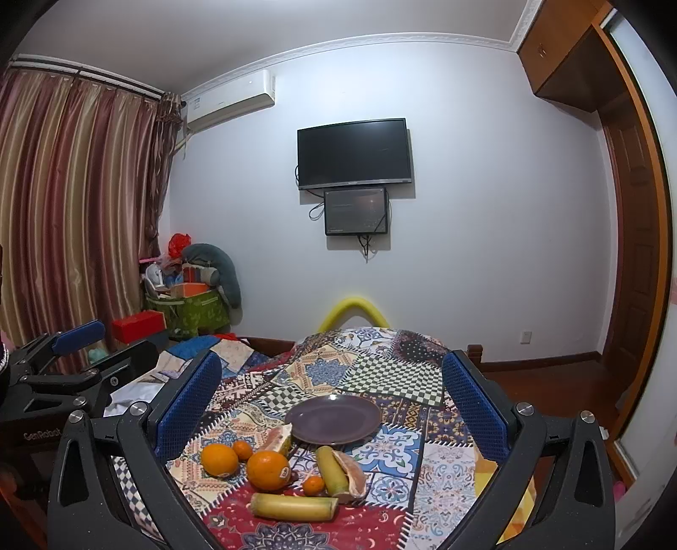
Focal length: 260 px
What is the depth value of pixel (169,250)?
78.1 inches

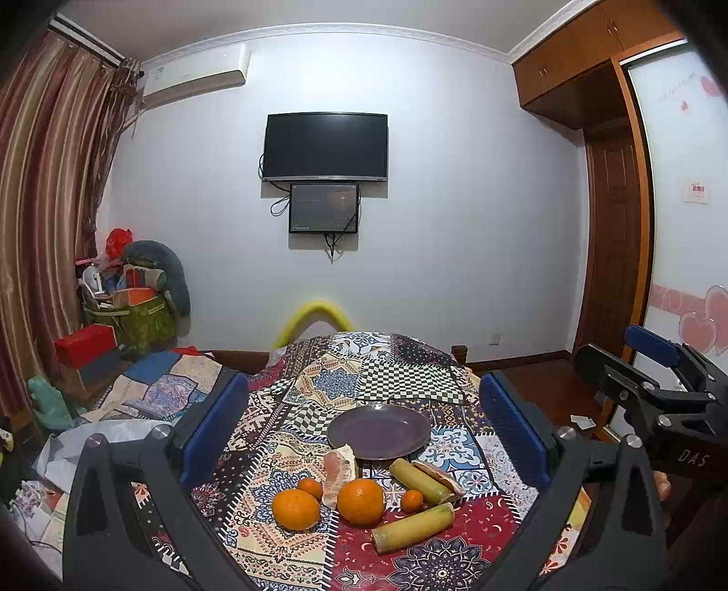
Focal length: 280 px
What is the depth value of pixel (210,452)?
2.8 inches

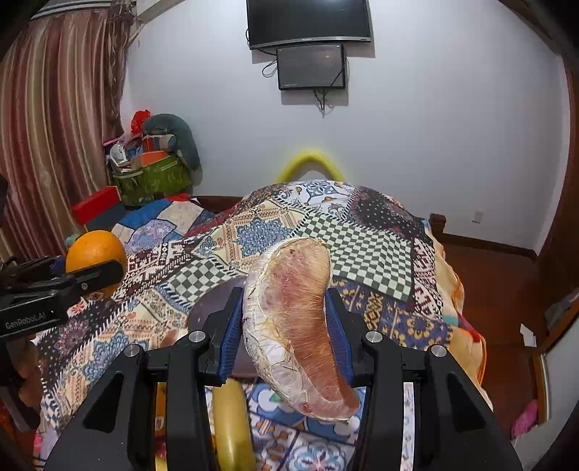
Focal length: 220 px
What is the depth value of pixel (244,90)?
48.1 inches

